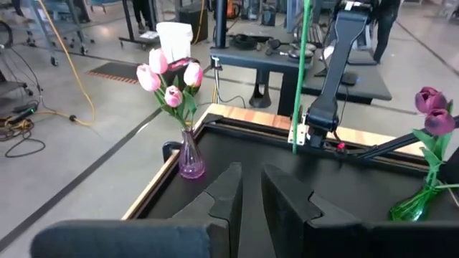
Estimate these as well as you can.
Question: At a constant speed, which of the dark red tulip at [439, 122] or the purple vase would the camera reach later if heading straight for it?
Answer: the purple vase

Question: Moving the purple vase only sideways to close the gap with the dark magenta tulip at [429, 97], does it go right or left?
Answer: right

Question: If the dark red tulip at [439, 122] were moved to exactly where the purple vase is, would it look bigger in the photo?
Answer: no

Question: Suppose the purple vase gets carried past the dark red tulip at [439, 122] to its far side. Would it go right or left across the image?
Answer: right

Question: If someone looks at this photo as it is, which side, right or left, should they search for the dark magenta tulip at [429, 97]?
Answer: right

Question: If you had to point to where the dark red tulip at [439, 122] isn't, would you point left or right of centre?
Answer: left

